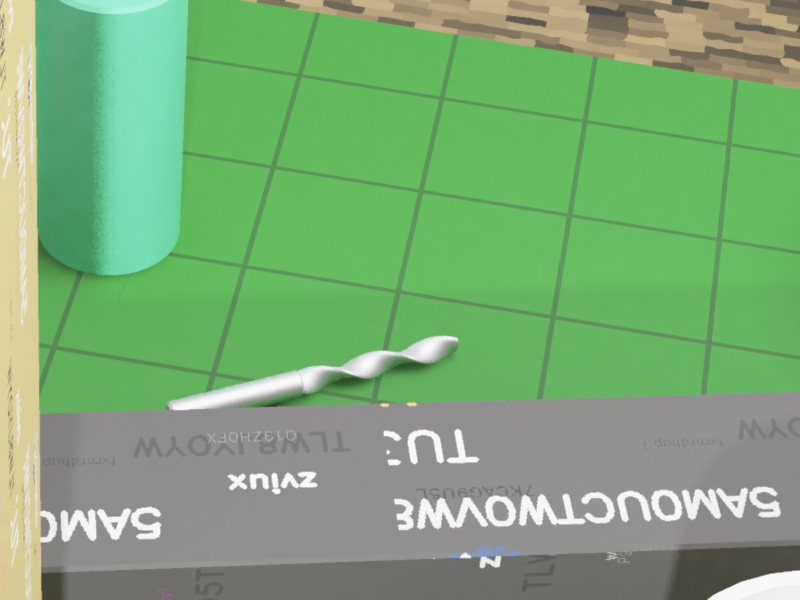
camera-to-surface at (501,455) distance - 57.0 cm
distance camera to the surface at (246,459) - 56.3 cm
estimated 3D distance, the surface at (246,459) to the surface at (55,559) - 4.7 cm
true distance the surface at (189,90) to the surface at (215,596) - 19.4 cm
